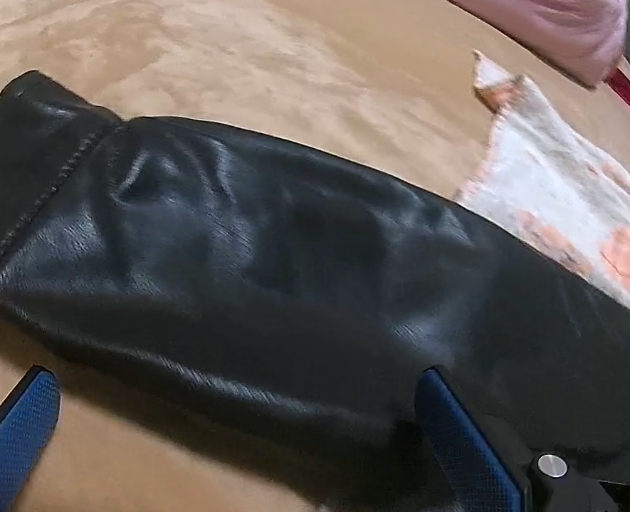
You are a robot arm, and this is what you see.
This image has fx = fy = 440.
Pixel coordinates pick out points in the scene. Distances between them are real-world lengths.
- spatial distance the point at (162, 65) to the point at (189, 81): 2.0 cm
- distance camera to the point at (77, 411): 10.1 cm
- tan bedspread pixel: (21, 12)
